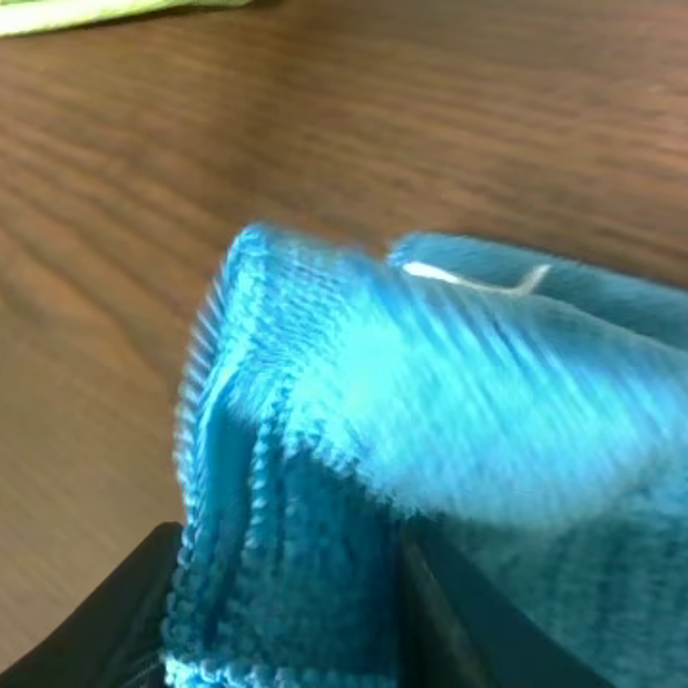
What offset, measured in the gripper's frame, separates the fingertips from the cloth seen at (635, 430), in centimeters? Return JSON. Count right and down and forward as positive.
Answer: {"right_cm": 6.7, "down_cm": -0.7, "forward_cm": 2.8}
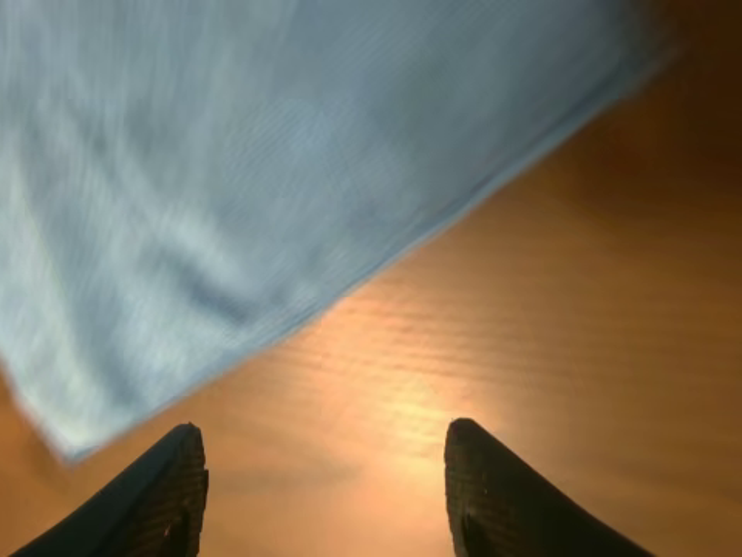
What offset, measured in the gripper's frame, separates the fingertips from the cloth seen at (158, 164), in centimeters? Return JSON. Use signs: + is right and down and forward.
Answer: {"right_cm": -5.9, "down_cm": -3.2, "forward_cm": 11.2}
